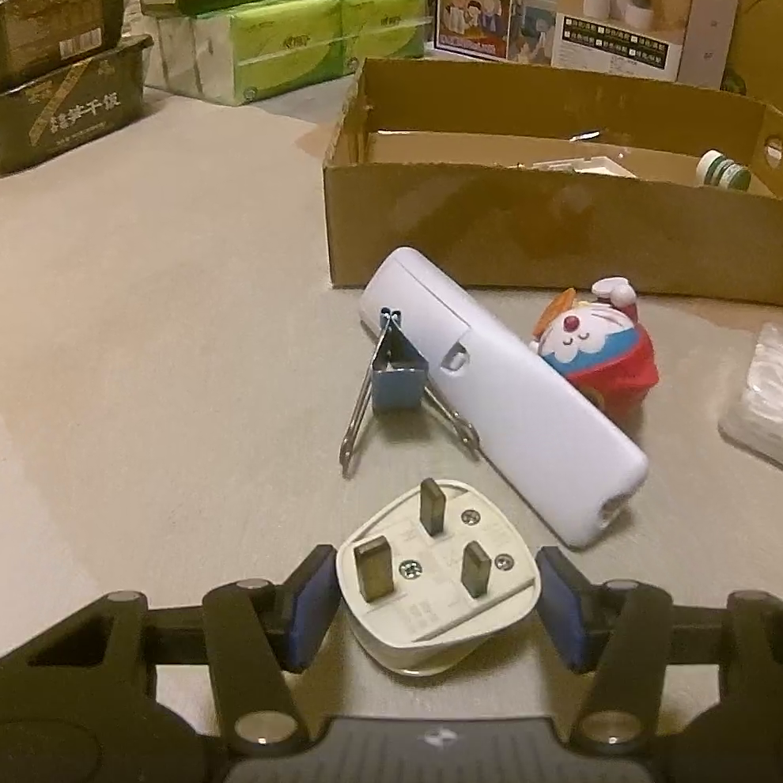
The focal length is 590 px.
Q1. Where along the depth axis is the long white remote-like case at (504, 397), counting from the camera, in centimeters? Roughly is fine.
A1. 20 cm

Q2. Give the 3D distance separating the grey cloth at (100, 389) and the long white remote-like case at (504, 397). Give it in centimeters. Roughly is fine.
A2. 17 cm

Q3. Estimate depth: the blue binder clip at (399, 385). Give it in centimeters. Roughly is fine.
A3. 20 cm

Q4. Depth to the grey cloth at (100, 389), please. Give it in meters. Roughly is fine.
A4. 0.23 m

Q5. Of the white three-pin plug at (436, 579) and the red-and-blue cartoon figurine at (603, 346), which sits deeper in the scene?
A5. the red-and-blue cartoon figurine

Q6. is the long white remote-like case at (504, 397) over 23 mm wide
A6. yes

